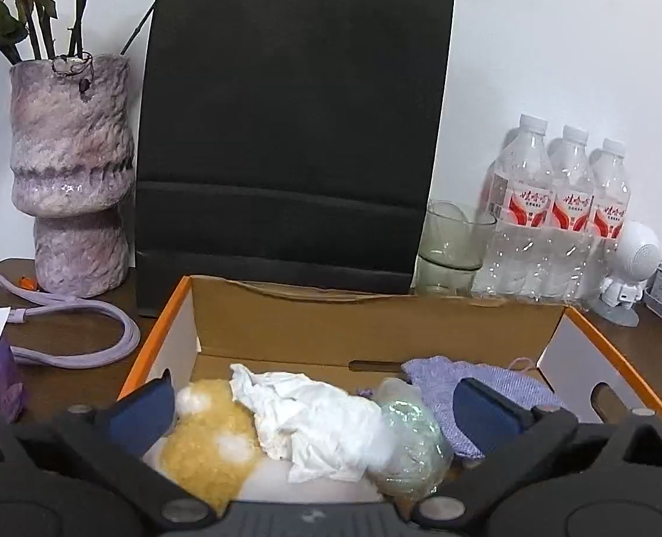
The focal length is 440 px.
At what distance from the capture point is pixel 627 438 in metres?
0.072

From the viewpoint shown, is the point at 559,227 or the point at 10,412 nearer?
the point at 10,412

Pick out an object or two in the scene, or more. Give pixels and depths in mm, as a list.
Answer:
- black paper bag [293, 131]: 354 mm
- yellow plush toy [206, 449]: 190 mm
- purple knitted pouch [441, 379]: 314 mm

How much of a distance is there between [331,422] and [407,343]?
0.544ft

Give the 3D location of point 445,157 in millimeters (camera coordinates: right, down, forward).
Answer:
(132, -128, 484)

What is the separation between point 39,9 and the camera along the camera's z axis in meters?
0.263

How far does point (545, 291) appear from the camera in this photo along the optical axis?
0.512 metres

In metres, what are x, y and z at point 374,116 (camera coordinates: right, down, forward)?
(0.037, -0.126, 0.350)

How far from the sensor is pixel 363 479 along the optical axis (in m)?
0.194

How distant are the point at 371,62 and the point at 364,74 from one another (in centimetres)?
1.3

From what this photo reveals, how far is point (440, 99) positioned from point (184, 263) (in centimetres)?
26.6

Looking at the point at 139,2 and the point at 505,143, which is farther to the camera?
the point at 505,143

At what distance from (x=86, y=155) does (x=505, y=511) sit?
40.1 cm

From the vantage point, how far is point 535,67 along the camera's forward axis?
441 millimetres

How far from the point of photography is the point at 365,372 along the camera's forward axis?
0.358 meters

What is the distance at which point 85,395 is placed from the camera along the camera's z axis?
283 millimetres

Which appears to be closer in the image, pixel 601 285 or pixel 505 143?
pixel 505 143

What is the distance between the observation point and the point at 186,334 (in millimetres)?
308
